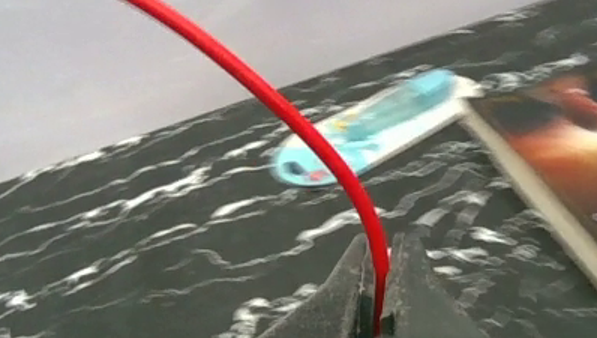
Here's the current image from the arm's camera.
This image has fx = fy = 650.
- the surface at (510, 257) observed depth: 34.7 centimetres
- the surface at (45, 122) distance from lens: 62.5 centimetres
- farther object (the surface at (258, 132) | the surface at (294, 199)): The surface at (258, 132)
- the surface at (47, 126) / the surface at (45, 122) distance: 0.4 centimetres
